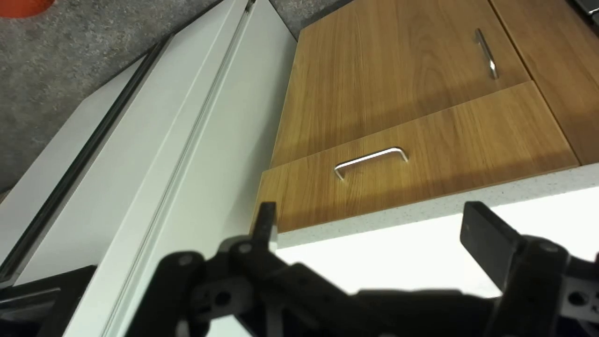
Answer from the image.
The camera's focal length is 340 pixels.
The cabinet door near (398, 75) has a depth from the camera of 25.4 inches.
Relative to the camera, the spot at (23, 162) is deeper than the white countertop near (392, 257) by 51.6 inches.
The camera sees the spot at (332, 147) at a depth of 23.7 inches.
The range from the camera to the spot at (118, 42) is 51.4 inches.
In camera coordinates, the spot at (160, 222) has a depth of 21.7 inches.
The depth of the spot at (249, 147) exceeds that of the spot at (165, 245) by 10.4 inches.
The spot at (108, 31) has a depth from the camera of 50.2 inches.
